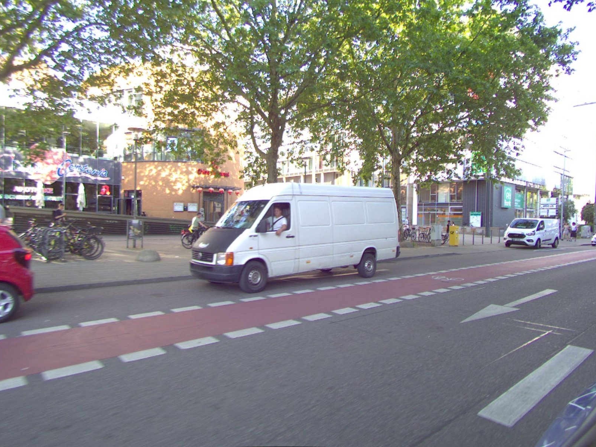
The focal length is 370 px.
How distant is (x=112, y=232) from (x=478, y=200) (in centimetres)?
4210

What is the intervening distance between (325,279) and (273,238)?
2.28m

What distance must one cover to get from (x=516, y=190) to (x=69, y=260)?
53.2 metres

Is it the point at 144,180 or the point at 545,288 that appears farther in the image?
the point at 144,180

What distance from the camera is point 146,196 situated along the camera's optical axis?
3672 centimetres

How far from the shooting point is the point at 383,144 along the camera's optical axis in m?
30.5

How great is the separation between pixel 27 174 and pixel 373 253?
114 ft

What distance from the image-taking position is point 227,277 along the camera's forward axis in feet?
25.2

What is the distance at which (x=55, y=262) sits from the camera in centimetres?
1057

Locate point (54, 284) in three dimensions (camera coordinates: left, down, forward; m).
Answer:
(5.19, 1.25, 7.68)

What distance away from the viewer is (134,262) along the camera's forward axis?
11.0 meters

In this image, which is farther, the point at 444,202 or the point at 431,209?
the point at 431,209

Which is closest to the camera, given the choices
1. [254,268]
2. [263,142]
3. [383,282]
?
[254,268]

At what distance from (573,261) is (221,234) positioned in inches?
582

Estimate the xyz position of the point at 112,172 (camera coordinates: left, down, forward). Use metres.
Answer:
(19.10, -5.01, 37.19)

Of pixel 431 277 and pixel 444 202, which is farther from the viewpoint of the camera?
pixel 444 202

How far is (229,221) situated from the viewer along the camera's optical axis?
8685mm

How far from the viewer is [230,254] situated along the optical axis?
7688 mm

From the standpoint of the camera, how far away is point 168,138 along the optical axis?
20167mm

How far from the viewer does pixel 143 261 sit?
1136 cm

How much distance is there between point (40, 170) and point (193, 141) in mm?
20259

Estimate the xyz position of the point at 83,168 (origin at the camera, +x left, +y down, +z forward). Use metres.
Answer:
(21.08, -5.23, 35.50)

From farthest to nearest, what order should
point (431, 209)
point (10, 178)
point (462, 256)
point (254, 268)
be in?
1. point (431, 209)
2. point (10, 178)
3. point (462, 256)
4. point (254, 268)
